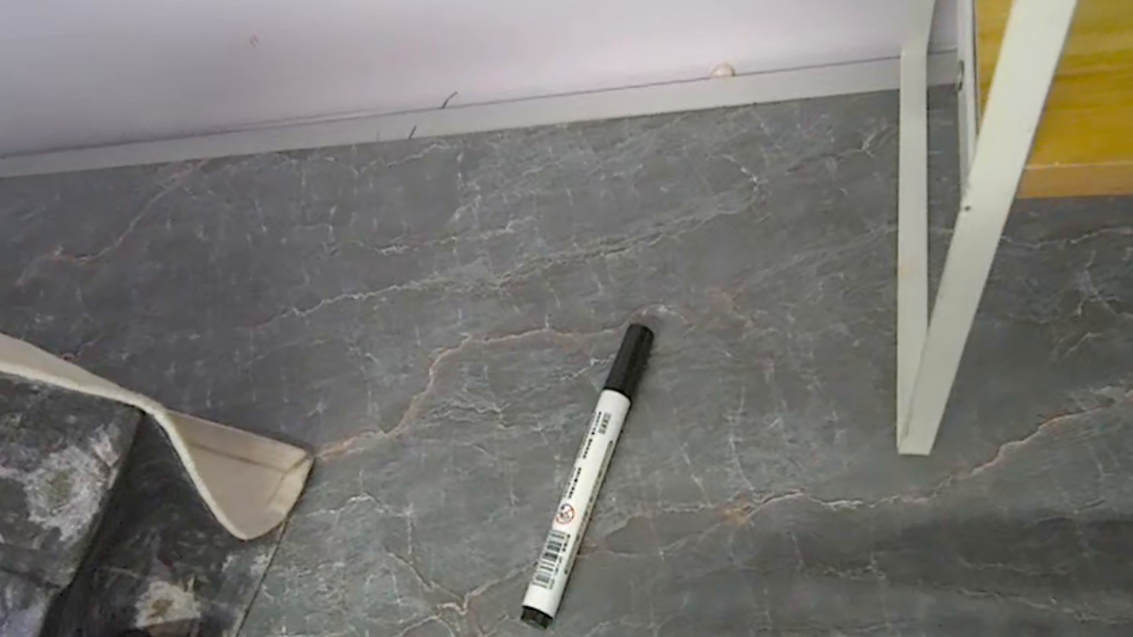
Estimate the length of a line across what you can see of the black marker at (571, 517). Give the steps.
Physical size: about 13.6 cm
Endpoints: (533, 623), (641, 324)
Size in pixels = sqrt((641 - 533)^2 + (623 - 324)^2) = 318 px
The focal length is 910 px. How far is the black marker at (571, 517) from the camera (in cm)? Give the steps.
Distance from the camera = focal length * physical size / size in pixels = 910 * 13.6 / 318 = 38.9 cm
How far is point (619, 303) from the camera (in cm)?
43.9
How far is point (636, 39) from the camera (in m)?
0.487
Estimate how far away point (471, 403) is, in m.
0.440
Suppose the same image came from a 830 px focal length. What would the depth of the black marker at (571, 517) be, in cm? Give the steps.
Distance from the camera = focal length * physical size / size in pixels = 830 * 13.6 / 318 = 35.5 cm
